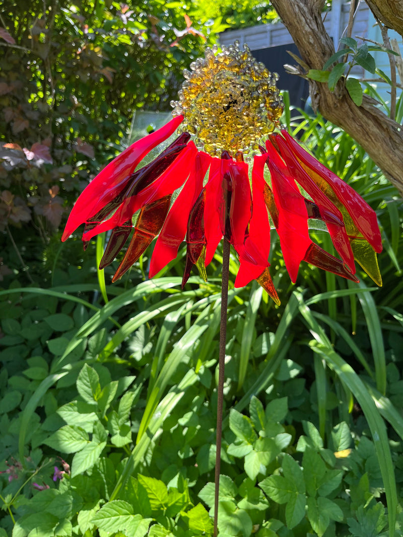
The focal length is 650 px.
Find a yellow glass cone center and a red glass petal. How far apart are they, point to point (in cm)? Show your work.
Yellow glass cone center: at (228, 101), depth ≈ 61.2 cm
Red glass petal: at (317, 199), depth ≈ 59.3 cm
Offset across the image ≈ 12.4 cm
Depth offset = 61.2 - 59.3 = 1.9 cm
Distance = sqrt(offset across the image^2 + depth offset^2) = sqrt(12.4^2 + 1.9^2) = 12.5 cm
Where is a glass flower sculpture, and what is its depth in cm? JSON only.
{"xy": [225, 185], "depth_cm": 58.7}
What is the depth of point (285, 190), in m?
0.579
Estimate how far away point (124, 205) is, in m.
0.596
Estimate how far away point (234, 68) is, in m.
0.611
